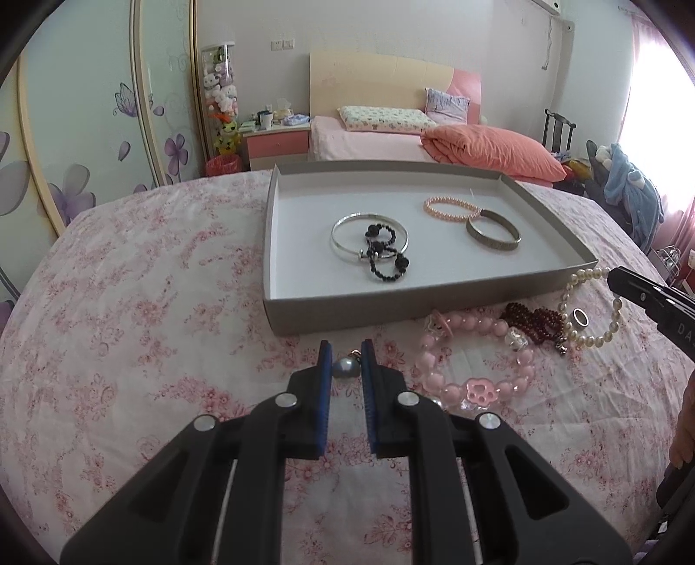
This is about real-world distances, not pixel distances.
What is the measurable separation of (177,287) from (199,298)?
29 millimetres

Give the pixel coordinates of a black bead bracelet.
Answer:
(385,257)

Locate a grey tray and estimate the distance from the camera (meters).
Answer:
[435,300], 0.164 meters

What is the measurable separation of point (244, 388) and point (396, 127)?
71.17 inches

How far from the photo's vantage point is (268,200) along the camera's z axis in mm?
224

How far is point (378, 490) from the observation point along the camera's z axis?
10.4 centimetres

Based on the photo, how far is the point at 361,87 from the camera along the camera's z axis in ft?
5.395

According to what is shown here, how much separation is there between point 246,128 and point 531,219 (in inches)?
74.84

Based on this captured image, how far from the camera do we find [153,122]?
3.149ft

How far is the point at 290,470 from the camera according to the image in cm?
10.9

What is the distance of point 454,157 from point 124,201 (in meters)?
1.287

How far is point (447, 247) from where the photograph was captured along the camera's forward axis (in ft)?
0.779

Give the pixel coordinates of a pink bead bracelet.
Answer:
(452, 209)

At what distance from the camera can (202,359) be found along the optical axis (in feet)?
0.489

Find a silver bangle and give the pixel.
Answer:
[343,226]

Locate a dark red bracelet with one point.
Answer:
(537, 322)

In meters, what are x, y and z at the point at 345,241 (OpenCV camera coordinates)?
(-0.001, -0.037, 0.234)

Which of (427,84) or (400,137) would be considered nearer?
(400,137)

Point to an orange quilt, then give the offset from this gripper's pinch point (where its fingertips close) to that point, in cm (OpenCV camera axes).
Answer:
(491, 148), offset (66.1, -65.0, 84.1)

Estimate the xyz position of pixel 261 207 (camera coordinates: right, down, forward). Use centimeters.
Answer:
(-9.3, -8.3, 27.6)

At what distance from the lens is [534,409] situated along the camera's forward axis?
0.129 metres

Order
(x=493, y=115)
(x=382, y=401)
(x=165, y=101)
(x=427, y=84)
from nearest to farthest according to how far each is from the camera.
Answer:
(x=382, y=401), (x=165, y=101), (x=427, y=84), (x=493, y=115)

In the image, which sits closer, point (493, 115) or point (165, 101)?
point (165, 101)
